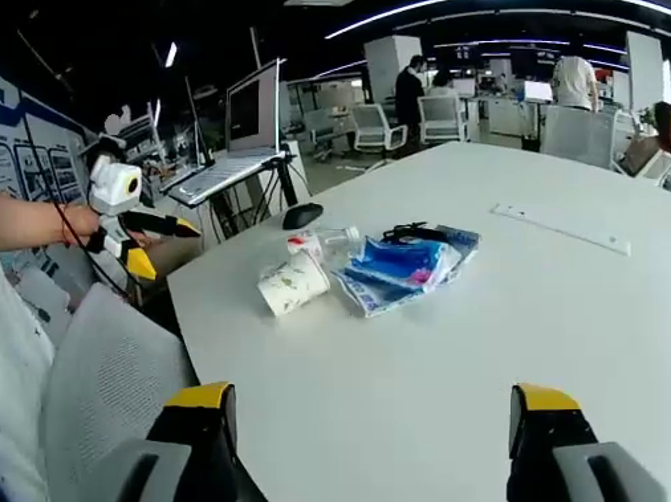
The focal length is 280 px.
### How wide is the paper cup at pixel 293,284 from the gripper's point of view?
57 millimeters, roughly.

